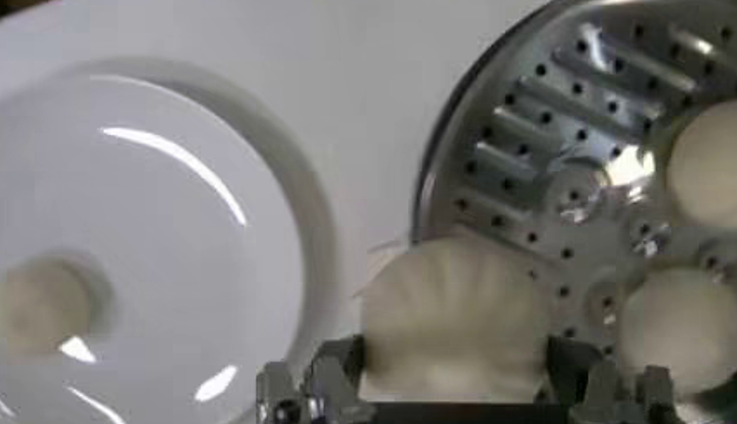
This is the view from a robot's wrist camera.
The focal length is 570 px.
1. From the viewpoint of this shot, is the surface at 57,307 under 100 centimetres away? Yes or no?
Yes.
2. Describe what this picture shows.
A gripper has a pale, pleated bun-like item between its jaws, with a white plate holding a small round item on the left and a perforated metal tray with more pale round items on the right.
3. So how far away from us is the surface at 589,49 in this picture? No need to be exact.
The depth is 32 centimetres.
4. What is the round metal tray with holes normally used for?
It is normally used for steaming food.
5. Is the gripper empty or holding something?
The gripper has a pale, round, pleated item between its jaws.
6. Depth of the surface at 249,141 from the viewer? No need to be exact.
It's 49 centimetres away.
